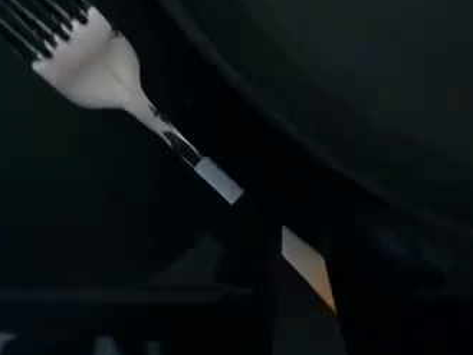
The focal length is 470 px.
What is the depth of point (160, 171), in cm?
12.3
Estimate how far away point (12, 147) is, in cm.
11.4
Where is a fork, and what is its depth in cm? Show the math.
Pixel: (43, 17)
Opposite edges: (50, 83), (108, 22)
Apparent size = sqrt((108 - 50)^2 + (83 - 22)^2) = 84 px
Real size ≈ 2.2 cm
Depth = focal length * real size / apparent size = 470 * 2.2 / 84 = 12.3 cm
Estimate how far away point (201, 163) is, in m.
0.125
